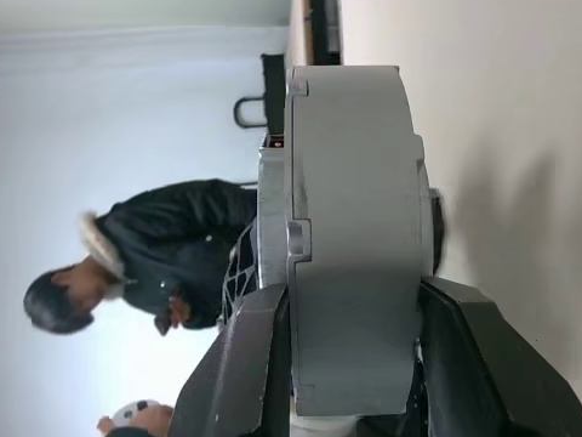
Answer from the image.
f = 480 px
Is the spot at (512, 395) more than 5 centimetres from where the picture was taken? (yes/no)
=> Yes
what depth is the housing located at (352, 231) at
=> 9.1 centimetres
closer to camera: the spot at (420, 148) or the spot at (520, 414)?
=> The spot at (520, 414)
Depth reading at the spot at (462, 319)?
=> 7.4 centimetres
